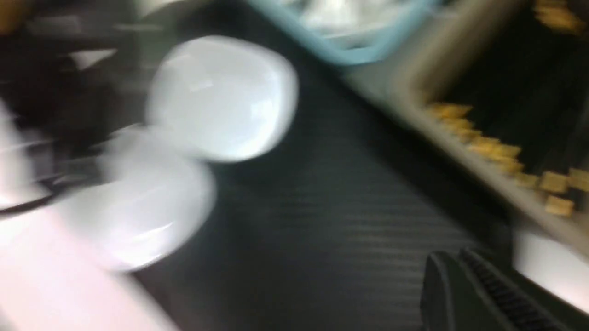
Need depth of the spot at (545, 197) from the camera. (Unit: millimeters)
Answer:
Roughly 388 mm.
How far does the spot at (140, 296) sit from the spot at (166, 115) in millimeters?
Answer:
I get 173 mm.
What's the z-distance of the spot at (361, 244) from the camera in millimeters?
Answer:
393 mm or so.
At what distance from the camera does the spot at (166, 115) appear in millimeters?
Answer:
413 mm from the camera.
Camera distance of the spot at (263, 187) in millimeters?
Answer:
409 mm, roughly.
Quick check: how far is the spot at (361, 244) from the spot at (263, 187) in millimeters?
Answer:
109 mm or so.
